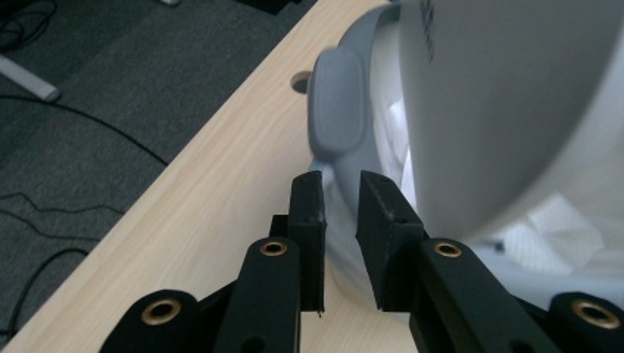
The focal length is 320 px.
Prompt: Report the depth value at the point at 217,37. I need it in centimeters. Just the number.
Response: 154.7

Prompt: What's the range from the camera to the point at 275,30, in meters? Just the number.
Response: 1.562

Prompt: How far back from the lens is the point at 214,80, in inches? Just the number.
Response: 55.8

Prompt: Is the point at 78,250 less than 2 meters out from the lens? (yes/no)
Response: yes

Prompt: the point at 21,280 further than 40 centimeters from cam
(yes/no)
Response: yes

